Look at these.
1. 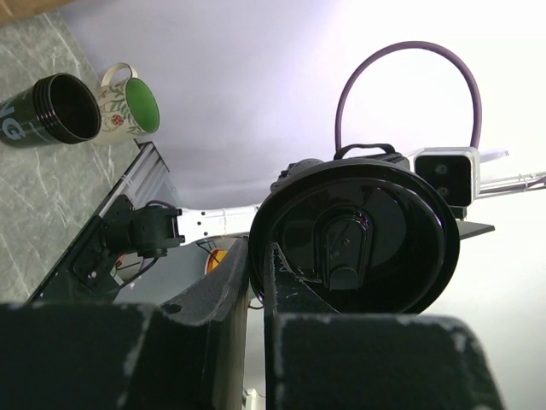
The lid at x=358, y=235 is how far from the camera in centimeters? The lid at x=358, y=235 sits about 15 cm away.
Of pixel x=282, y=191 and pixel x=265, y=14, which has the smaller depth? It's pixel x=282, y=191.
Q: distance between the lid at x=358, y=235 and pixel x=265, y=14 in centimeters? Best guess: 60 cm.
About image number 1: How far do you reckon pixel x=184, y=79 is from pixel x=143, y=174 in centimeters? It comes to 23 cm.
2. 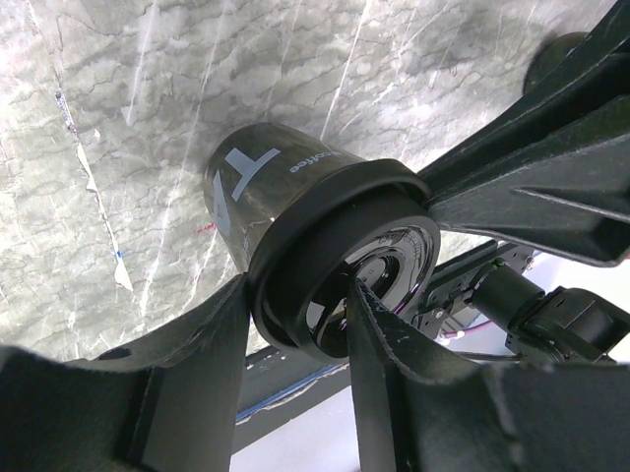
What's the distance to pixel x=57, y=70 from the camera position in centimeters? 15 cm or so.
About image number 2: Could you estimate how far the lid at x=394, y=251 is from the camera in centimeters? Close to 14 cm.
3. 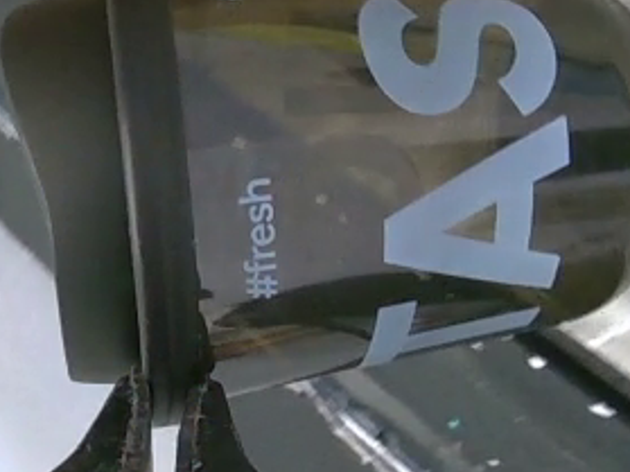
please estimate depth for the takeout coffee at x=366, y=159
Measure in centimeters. 14 cm.
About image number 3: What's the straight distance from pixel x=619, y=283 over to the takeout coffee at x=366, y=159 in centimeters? 7 cm or so.
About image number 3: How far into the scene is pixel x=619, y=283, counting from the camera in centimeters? The depth is 18 cm.
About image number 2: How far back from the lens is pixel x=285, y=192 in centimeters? It's 14 cm away.
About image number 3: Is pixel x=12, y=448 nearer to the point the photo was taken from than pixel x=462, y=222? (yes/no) No.
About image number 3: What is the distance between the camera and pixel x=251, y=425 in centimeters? 33 cm, roughly.
